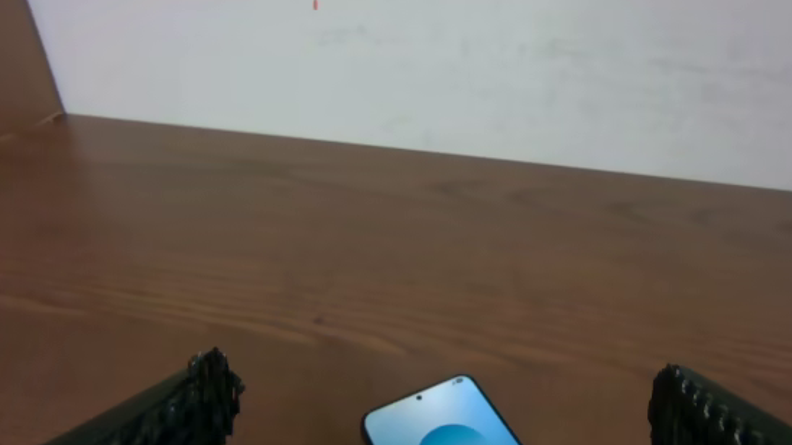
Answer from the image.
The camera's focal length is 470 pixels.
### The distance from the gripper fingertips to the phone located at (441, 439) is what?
~18.4 cm

